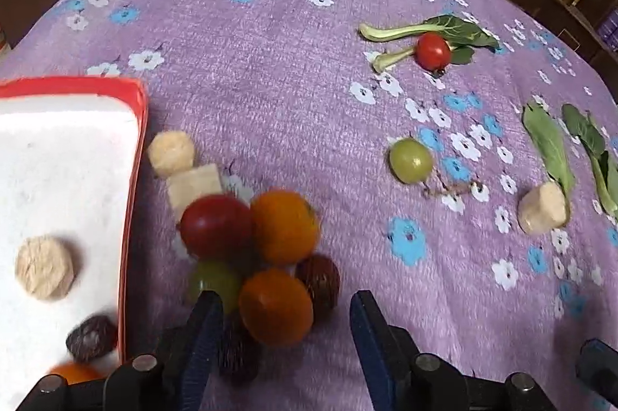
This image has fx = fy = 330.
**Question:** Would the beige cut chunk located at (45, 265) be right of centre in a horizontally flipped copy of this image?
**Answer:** Yes.

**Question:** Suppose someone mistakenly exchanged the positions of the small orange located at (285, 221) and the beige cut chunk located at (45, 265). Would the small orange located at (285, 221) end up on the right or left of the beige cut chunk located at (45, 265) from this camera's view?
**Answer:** Left.

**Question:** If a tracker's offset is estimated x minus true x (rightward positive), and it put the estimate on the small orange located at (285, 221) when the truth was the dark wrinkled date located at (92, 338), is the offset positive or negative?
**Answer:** Positive.

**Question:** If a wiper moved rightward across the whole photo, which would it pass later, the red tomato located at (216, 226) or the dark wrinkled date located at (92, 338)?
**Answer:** The red tomato.

